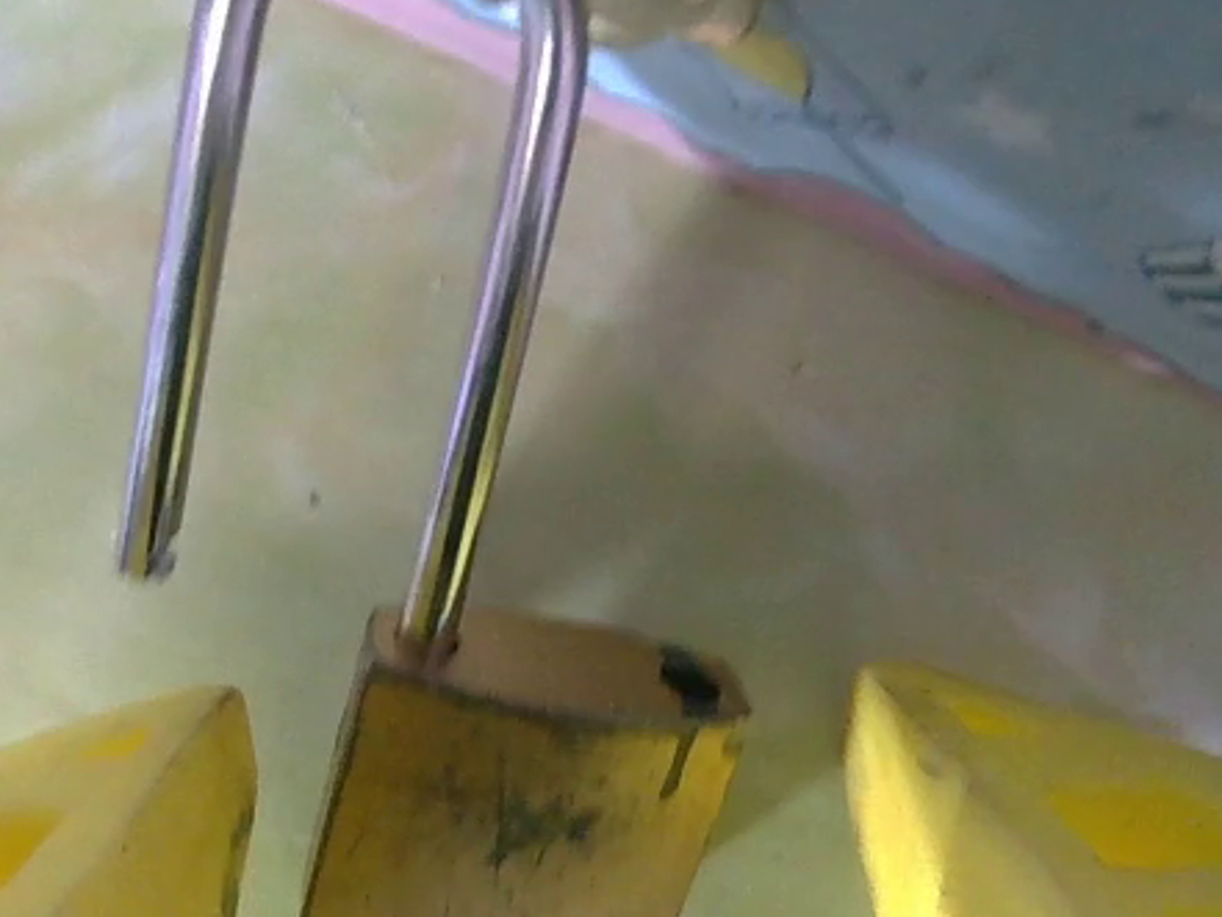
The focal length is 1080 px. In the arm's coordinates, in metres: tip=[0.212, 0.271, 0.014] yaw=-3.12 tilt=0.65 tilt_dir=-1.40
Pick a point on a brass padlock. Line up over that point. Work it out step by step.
Brass padlock: pixel (530, 777)
Spot straight below the gripper: (549, 732)
Error right in the picture ~ 0.000 m
Error up in the picture ~ -0.001 m
Picture right, in the arm's axes = (cos(yaw), sin(yaw)) = (cos(-3.12), sin(-3.12)) = (-1.000, -0.022)
Picture up, in the arm's axes = (-sin(yaw), cos(yaw)) = (0.022, -1.000)
Move = error right * picture right + error up * picture up = 0.000 * (-1.000, -0.022) + (-0.001) * (0.022, -1.000) = (0.000, 0.001) m
New position = tip + move = (0.212, 0.271) + (0.000, 0.001) = (0.212, 0.272) m
Length of the move = sqrt(0.000**2 + 0.001**2) = 0.001 m
Lined up already (within 0.02 m)? 0.001 < 0.02, so yes
